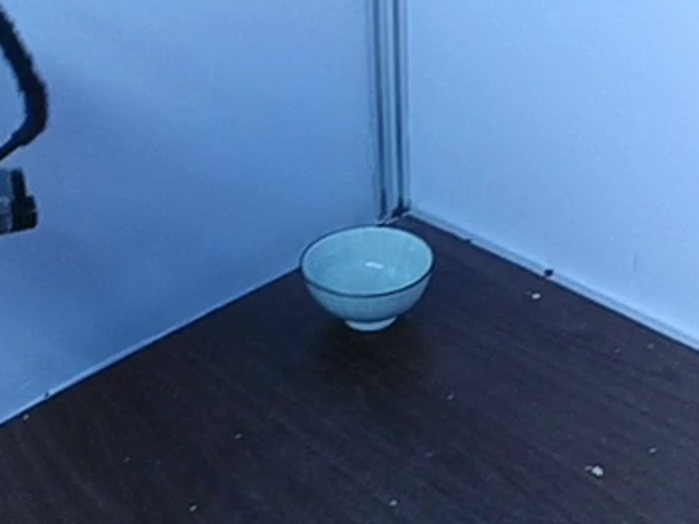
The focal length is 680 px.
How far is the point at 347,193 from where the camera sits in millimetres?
762

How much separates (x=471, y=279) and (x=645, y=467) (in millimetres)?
268

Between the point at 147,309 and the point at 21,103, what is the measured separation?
23.6 centimetres

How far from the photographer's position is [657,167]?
1.746 feet

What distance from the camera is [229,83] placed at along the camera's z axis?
0.61m

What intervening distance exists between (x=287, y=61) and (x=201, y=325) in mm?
266

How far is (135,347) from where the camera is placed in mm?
641

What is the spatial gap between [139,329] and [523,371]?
1.190 ft

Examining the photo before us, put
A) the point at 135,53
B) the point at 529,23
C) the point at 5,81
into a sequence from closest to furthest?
the point at 5,81, the point at 135,53, the point at 529,23

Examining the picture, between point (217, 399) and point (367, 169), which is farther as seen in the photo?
point (367, 169)

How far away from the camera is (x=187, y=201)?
0.63 metres

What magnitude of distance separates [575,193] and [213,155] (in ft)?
1.12

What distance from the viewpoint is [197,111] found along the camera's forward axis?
0.60m

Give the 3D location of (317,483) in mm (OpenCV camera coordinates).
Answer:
(-24, 149, 446)

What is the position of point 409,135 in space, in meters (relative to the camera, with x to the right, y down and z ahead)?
(0.066, -0.143, 0.757)

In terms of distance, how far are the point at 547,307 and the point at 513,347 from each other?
2.77 inches

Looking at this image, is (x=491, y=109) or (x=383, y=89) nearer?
(x=491, y=109)

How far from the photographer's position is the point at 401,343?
569mm

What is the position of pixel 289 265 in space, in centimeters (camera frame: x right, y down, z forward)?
(-6.6, 0.3, 74.5)

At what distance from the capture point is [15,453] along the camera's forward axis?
0.48 m

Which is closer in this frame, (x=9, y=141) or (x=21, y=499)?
(x=21, y=499)

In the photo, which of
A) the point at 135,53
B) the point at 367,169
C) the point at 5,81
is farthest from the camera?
the point at 367,169

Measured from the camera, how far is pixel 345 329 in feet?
1.94
